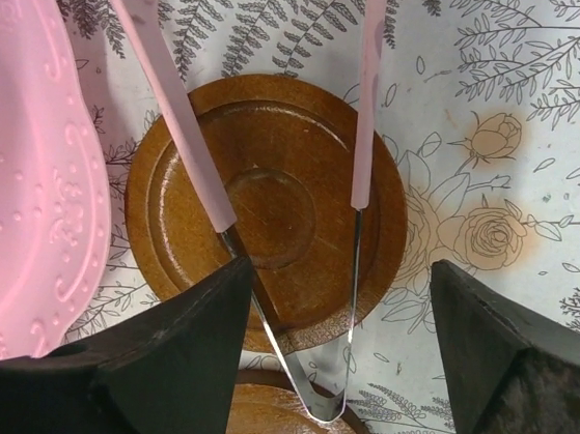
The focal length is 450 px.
The axial distance from the jaws to the thin pink stick at (366, 86) is six centimetres.
The lateral move that lines the hand up with the thin pink stick at (366, 86) is one centimetre to the right.
